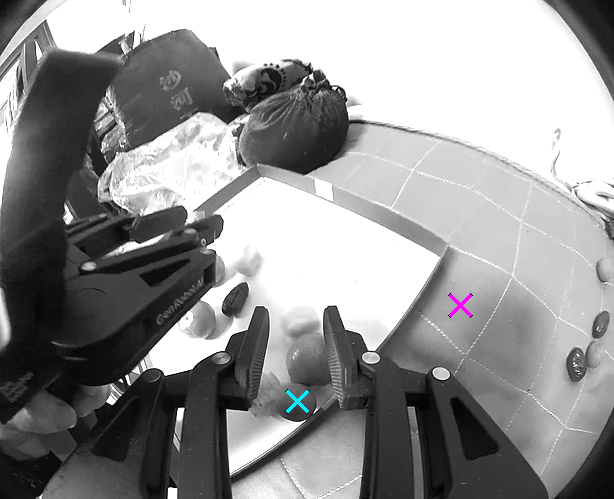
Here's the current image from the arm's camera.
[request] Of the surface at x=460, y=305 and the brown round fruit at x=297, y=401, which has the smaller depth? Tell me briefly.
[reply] Going with the brown round fruit at x=297, y=401.
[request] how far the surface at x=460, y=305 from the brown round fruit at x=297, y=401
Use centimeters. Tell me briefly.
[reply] Somewhere around 13 cm.
